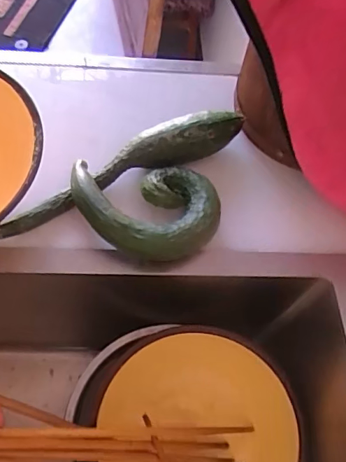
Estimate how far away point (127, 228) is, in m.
0.363
